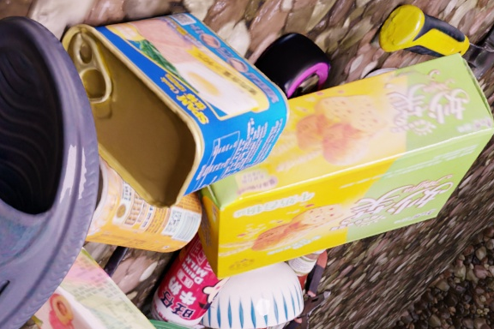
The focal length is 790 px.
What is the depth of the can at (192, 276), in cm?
74.8
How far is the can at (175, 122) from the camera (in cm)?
42.1
